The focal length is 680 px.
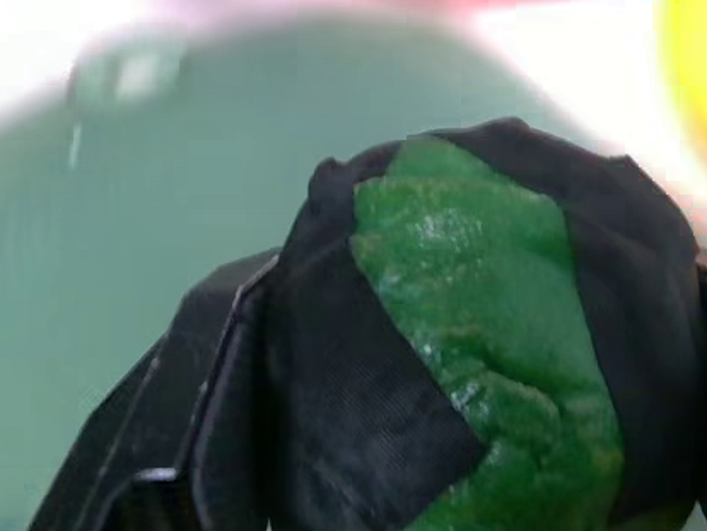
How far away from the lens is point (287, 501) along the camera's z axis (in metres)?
0.07

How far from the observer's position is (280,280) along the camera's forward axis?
78 millimetres

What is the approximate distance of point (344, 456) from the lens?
6.6cm

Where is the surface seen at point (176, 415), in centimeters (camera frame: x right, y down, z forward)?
(-1.6, 1.4, 6.4)

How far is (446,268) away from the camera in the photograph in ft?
0.21

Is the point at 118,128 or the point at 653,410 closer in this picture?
the point at 653,410

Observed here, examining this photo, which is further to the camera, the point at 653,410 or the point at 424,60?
the point at 424,60

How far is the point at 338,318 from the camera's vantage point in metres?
0.07

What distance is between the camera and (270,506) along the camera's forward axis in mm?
78

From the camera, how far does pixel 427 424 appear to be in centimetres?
6.1

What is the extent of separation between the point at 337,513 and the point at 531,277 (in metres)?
0.03

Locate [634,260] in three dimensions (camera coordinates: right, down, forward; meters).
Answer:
(0.029, -0.001, 0.069)

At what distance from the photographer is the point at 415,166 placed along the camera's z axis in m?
0.07

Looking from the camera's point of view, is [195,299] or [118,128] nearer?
[195,299]

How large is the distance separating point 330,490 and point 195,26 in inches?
8.24

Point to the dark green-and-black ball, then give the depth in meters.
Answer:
[490, 477], 0.059 meters
